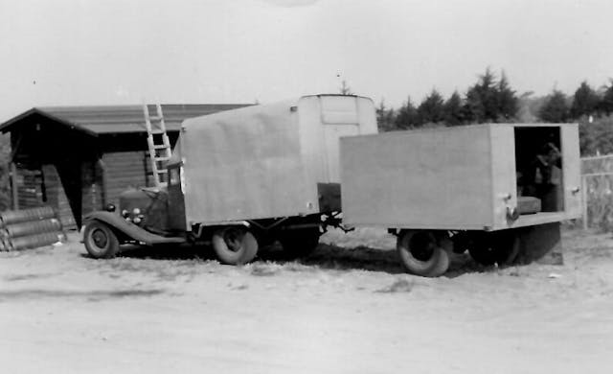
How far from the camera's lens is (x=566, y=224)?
50.4 ft

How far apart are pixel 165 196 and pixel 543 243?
7.46 meters

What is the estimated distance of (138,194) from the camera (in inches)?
619

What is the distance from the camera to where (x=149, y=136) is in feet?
57.4

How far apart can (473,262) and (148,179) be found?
12.2 m

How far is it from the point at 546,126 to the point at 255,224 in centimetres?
522

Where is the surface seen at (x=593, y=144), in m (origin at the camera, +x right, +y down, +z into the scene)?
(9.14, -1.36, 23.91)

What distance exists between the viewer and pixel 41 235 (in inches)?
733

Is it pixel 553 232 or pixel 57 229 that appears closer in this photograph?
pixel 553 232

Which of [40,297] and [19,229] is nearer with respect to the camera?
[40,297]

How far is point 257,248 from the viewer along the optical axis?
525 inches

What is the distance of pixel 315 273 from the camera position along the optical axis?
12023mm

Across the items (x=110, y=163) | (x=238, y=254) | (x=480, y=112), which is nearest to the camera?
(x=238, y=254)

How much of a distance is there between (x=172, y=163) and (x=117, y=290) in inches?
144

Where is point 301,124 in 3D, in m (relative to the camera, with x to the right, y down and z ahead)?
(-0.09, -1.02, 12.22)

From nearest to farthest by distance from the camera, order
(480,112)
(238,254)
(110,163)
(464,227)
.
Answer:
1. (464,227)
2. (238,254)
3. (110,163)
4. (480,112)

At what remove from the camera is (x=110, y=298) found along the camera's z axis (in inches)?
417

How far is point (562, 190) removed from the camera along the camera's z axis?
38.0 feet

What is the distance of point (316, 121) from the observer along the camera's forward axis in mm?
12516

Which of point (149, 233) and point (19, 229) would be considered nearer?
point (149, 233)

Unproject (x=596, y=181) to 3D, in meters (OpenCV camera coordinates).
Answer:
(5.89, -0.11, 15.24)

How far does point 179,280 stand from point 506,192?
5.30m

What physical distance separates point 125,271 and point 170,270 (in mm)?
913
